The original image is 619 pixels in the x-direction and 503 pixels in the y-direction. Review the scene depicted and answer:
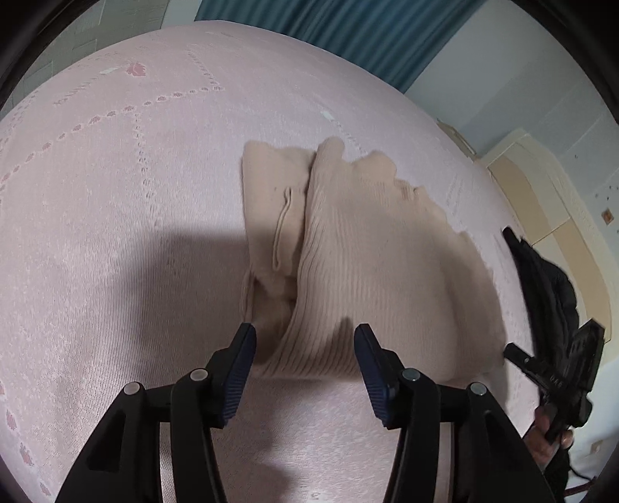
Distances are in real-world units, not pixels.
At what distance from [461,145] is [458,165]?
0.551 metres

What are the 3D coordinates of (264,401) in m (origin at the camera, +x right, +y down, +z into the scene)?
(-0.025, 0.078, 0.124)

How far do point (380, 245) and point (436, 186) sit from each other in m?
0.342

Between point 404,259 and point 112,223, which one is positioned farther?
point 404,259

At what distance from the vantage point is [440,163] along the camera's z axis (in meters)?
0.549

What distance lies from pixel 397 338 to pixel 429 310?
6.0 centimetres

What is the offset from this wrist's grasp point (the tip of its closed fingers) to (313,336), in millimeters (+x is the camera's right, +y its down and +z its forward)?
(4, 4, 1)

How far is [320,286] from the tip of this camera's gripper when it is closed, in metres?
0.030

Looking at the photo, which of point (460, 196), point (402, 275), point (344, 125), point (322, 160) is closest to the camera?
point (402, 275)

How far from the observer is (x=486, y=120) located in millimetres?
1338

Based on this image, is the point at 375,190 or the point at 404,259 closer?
the point at 404,259

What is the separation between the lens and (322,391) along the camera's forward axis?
0.141 m

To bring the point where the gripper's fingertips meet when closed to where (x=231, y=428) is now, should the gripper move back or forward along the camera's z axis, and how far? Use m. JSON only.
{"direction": "back", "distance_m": 0.023}

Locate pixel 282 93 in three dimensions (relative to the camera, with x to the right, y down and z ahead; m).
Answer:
(-0.040, -0.301, 0.326)

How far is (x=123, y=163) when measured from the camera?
0.146 meters

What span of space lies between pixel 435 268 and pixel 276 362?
0.664 ft

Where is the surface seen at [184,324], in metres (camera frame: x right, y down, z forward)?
(-0.071, 0.033, 0.124)

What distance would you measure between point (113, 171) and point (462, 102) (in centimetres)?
244.0

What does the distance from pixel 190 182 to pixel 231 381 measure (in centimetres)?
16.2

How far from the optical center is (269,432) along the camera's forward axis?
11.5 cm

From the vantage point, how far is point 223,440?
102 millimetres

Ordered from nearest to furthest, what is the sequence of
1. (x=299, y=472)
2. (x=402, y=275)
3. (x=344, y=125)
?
(x=299, y=472) < (x=402, y=275) < (x=344, y=125)

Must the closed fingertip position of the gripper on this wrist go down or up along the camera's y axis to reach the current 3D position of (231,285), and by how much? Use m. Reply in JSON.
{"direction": "up", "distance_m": 0.024}

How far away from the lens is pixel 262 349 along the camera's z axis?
126 millimetres

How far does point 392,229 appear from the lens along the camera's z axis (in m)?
0.230

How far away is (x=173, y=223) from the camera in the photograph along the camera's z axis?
14.8 centimetres

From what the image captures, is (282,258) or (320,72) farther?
(320,72)
